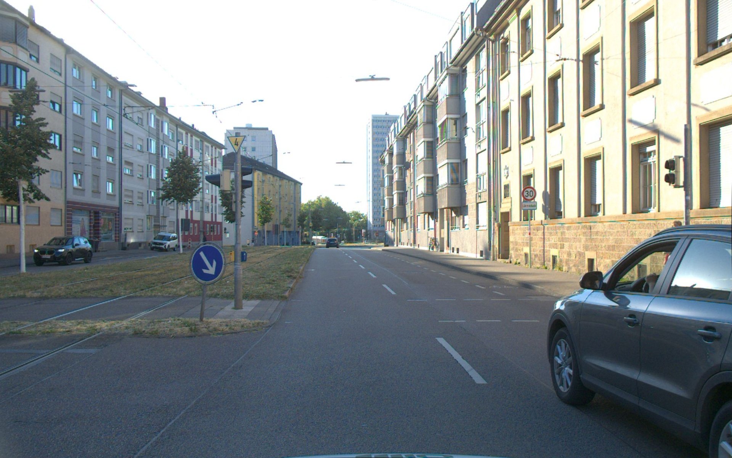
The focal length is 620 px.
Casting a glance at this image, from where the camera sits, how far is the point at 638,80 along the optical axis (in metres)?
17.9

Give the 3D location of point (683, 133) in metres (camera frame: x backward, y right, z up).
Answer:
(-15.31, 7.74, 2.17)

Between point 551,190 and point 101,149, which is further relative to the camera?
point 101,149

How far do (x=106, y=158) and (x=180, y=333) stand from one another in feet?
174

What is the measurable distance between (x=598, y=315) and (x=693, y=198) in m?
11.7

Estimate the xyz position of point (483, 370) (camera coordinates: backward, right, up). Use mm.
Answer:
(-7125, 1294, -1603)

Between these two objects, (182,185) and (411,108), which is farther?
(411,108)

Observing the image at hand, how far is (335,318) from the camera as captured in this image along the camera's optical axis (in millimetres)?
11747

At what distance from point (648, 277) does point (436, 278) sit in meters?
17.4

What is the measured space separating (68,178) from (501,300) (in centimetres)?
4402

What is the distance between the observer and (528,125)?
2721cm

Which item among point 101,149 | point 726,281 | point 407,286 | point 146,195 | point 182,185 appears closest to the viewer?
point 726,281

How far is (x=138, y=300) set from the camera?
562 inches

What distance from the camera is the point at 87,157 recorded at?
173ft

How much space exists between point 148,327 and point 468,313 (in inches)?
241

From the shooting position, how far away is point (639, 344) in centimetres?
442

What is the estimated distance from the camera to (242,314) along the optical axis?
12054mm

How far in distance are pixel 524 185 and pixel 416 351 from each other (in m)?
20.5

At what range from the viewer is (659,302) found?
4272mm

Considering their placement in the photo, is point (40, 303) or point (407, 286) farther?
point (407, 286)

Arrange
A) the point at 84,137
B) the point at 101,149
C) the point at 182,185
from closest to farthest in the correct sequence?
the point at 182,185 → the point at 84,137 → the point at 101,149

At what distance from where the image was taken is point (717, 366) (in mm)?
3540

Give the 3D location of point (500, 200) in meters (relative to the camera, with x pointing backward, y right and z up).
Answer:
(-31.28, 6.50, 1.19)
